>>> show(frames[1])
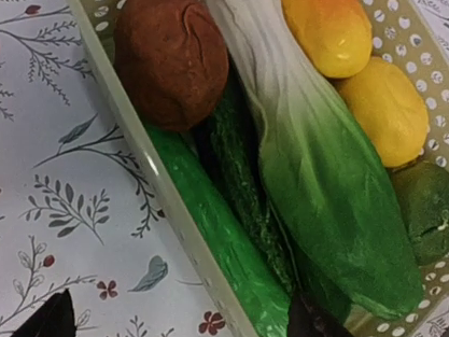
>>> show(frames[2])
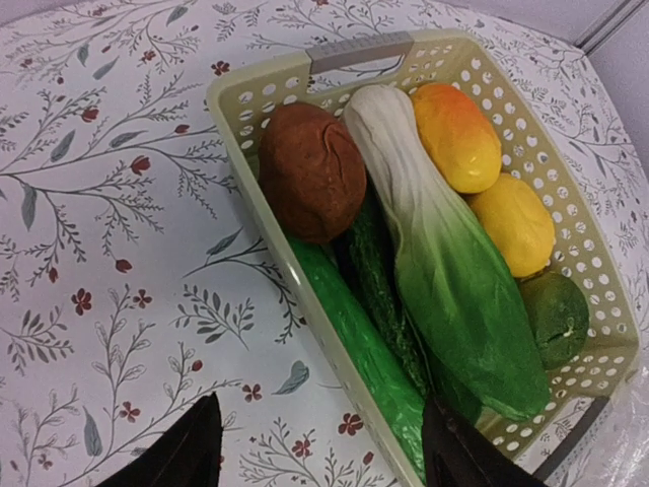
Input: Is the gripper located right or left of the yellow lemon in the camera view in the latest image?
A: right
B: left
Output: B
